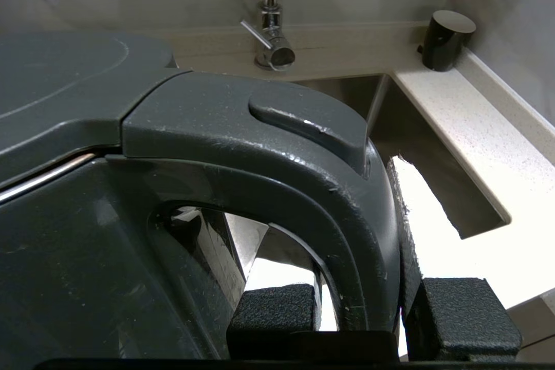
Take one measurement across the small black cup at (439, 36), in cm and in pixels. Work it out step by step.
Physical size ≈ 8.1 cm
Opposite edges: (427, 29), (460, 50)
Apparent size = √((460 − 427)² + (50 − 29)²) = 39 px
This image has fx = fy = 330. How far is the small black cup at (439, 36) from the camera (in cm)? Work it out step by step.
Distance from the camera = focal length × physical size ÷ apparent size = 330 × 8.1 ÷ 39 = 68.5 cm
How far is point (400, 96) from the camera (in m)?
0.683
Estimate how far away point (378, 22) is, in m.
0.739
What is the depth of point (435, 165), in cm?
62.9
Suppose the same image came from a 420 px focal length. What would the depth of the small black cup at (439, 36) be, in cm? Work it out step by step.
Distance from the camera = focal length × physical size ÷ apparent size = 420 × 8.1 ÷ 39 = 87.2 cm
